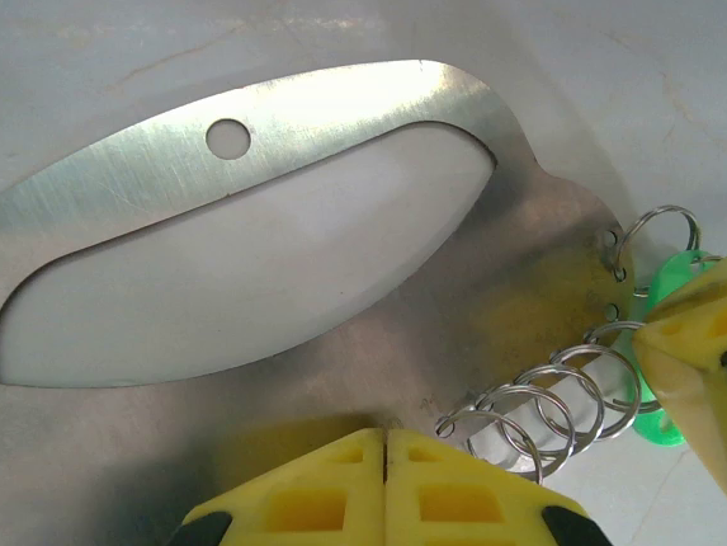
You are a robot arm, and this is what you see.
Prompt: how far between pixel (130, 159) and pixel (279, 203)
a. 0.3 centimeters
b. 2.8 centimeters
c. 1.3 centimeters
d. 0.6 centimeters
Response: b.

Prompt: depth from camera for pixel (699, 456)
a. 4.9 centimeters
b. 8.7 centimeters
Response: b.

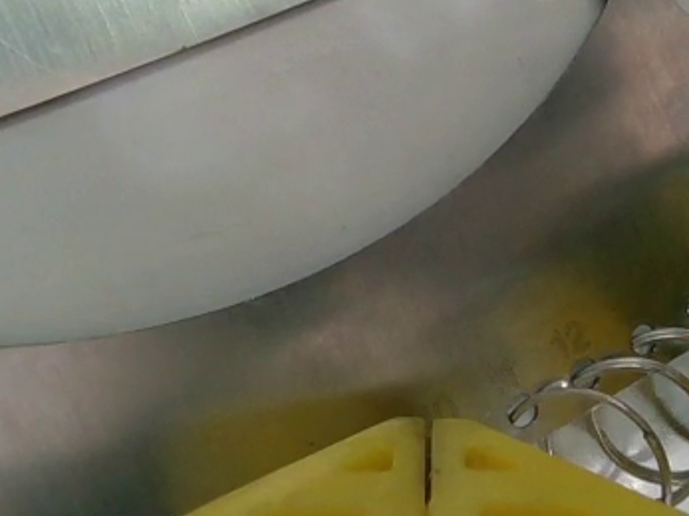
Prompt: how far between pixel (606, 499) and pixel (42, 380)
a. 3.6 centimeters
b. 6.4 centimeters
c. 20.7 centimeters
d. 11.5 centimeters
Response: b.

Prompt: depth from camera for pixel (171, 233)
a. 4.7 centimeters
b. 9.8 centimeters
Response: b.

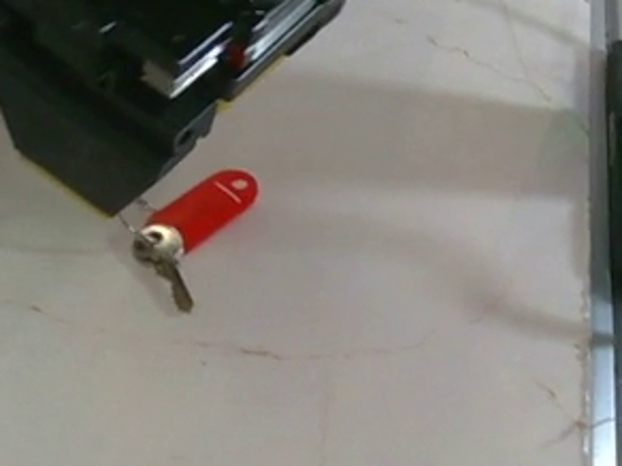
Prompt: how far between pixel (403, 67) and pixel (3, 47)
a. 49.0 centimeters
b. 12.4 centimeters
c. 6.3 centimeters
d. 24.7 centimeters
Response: d.

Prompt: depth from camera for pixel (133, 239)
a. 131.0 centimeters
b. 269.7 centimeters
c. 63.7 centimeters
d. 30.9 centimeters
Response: d.

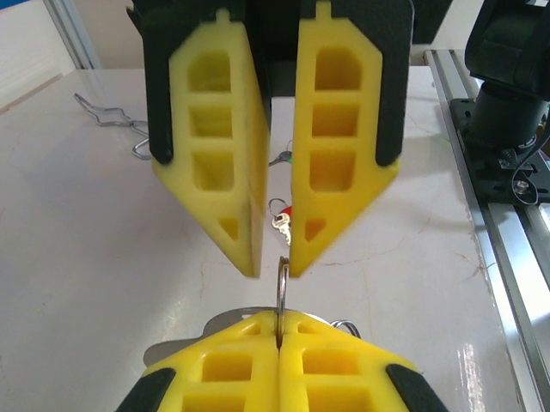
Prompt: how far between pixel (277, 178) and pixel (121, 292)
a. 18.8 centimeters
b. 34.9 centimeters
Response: a.

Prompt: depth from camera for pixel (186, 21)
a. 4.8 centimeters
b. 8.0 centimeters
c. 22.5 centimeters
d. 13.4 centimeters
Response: b.

